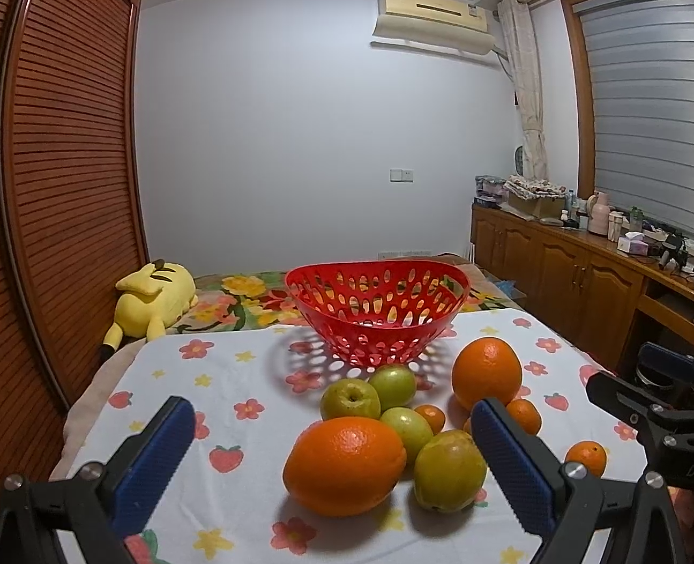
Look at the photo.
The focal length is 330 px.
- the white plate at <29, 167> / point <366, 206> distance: Not found.
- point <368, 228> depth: 237 cm.
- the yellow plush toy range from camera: 93 cm.
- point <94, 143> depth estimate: 77 cm.
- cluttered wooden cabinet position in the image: <578, 265>
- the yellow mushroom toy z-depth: Not in view.
